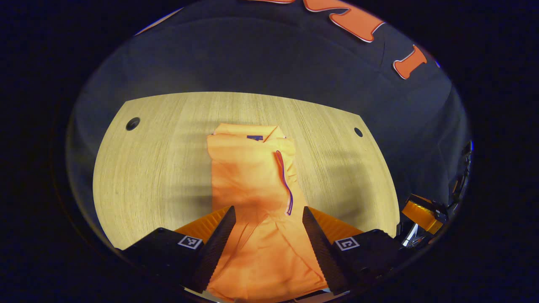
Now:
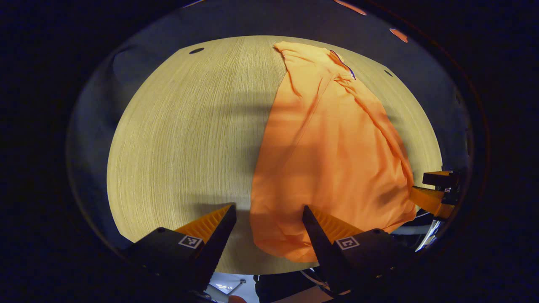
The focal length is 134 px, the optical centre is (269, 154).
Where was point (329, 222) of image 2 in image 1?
on the gripper
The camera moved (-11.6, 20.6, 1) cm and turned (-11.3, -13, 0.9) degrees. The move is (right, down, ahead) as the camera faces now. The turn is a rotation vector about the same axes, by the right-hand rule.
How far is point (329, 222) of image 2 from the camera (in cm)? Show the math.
In image 1: it moves with the camera, so can't triangulate
Estimated depth: about 10.7 cm
